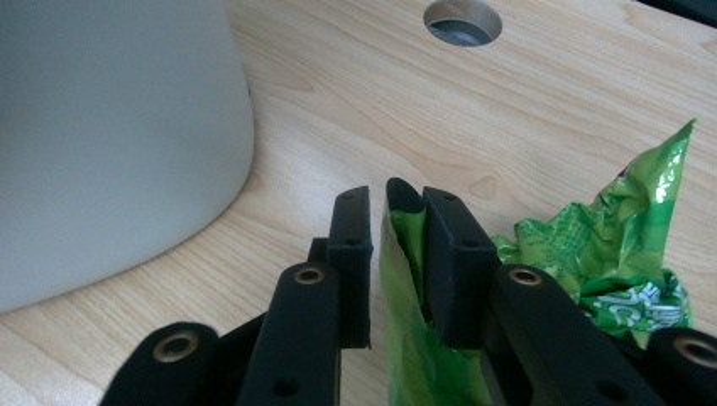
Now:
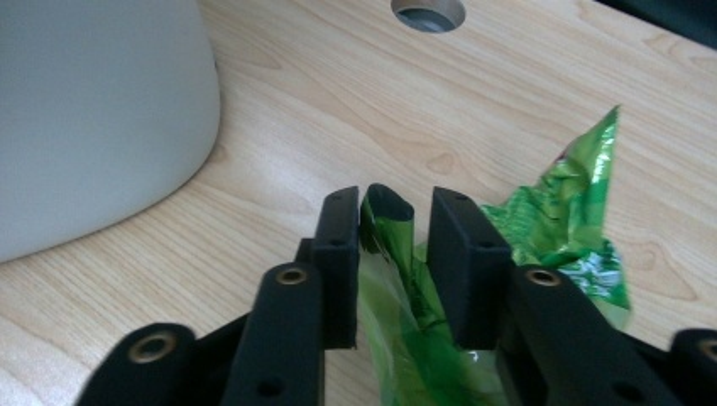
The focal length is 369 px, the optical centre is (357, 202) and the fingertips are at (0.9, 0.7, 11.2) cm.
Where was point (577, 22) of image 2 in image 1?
[623, 28]
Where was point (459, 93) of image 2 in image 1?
[499, 111]
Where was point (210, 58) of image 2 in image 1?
[242, 79]
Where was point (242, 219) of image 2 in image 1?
[278, 250]
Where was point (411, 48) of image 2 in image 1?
[446, 63]
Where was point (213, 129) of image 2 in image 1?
[248, 156]
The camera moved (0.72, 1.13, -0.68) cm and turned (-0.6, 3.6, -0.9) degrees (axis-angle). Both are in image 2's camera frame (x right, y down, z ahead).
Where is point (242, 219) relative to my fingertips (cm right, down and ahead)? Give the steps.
Match in image 1: (278, 250)
Lens distortion: small
Without the rotation = (278, 250) rotated by (0.6, -3.6, 0.9) degrees = (253, 245)
Disparity in y = 245 - 219 = 26 px
Pixels from centre = 245 - 202 = 43 px
Depth = (focal length × move down - pixels from centre × move ahead) / disparity = (369 × 1.13 - 43 × (-0.68)) / 26 = (416.97 - (-29.24)) / 26 = 446.21 / 26 = 17.2 cm
Right of the camera = (x - centre x) × depth / focal length = (242 - 357) × 17.2 / 369 = -5.4 cm
Down from the camera = (y - centre y) × depth / focal length = (219 - 202) × 17.2 / 369 = 0.8 cm
Offset = (right, down, depth) - fingertips = (-5.4, 0.8, 17.2) - (0.9, 0.7, 11.2) = (-6.3, 0.1, 6.0) cm
Between the fingers? no
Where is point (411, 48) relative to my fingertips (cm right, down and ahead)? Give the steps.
Match in image 1: (446, 63)
Lens distortion: small
Without the rotation = (446, 63) rotated by (0.6, -3.6, 0.9) degrees = (424, 62)
Disparity in y = 62 - 48 = 14 px
Pixels from centre = 62 - 202 = -140 px
Depth = (focal length × move down - pixels from centre × move ahead) / disparity = (369 × 1.13 - (-140) × (-0.68)) / 14 = (416.97 - 95.2) / 14 = 321.77 / 14 = 23.0 cm
Right of the camera = (x - centre x) × depth / focal length = (411 - 357) × 23.0 / 369 = 3.4 cm
Down from the camera = (y - centre y) × depth / focal length = (48 - 202) × 23.0 / 369 = -9.6 cm
Offset = (right, down, depth) - fingertips = (3.4, -9.6, 23.0) - (0.9, 0.7, 11.2) = (2.5, -10.3, 11.8) cm
Between the fingers? no
